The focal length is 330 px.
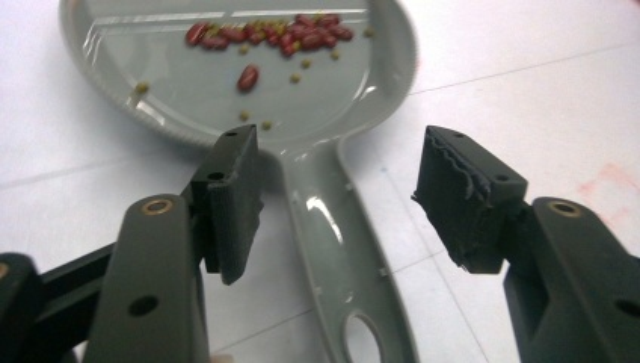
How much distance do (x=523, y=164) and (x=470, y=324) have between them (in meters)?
0.106

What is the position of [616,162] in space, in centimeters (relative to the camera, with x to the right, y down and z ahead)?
(19.5, -1.3, 21.4)

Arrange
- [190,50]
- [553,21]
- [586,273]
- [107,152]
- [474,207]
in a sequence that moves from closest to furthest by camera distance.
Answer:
[586,273]
[474,207]
[107,152]
[190,50]
[553,21]

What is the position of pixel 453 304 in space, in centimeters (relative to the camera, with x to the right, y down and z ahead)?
(6.2, 5.7, 15.1)

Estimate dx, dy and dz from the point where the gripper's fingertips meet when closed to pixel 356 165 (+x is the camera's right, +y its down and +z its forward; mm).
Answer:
(15, -4, 69)

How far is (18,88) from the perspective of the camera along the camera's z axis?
0.513 ft

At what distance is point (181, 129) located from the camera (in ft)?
0.516

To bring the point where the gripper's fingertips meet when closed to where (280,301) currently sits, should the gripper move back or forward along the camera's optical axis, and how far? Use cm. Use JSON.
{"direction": "forward", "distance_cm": 2.9}

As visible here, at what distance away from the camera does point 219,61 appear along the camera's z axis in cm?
18.7

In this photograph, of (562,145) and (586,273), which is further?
(562,145)

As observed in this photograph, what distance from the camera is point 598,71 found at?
25.6 cm

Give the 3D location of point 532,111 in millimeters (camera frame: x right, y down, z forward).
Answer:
(144, -48, 221)

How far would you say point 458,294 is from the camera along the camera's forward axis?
0.154 meters

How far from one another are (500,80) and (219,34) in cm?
19.1

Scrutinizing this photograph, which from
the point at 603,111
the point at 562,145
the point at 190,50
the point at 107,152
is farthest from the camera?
the point at 603,111

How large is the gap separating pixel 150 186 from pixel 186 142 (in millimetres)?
26

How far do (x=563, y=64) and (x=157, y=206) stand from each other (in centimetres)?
30.5

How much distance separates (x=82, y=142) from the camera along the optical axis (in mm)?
151

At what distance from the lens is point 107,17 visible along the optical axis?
0.178 metres

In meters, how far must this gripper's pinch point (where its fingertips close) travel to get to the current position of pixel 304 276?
0.059

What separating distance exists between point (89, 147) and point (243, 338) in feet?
0.366

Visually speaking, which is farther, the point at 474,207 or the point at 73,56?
the point at 73,56

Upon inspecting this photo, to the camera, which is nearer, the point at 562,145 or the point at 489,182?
the point at 489,182

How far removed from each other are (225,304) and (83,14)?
6.57 inches

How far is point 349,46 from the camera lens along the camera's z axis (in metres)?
0.212

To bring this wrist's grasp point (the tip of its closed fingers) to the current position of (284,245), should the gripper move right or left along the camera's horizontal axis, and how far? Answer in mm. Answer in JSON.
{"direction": "left", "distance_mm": 21}

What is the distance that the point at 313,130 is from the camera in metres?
0.178
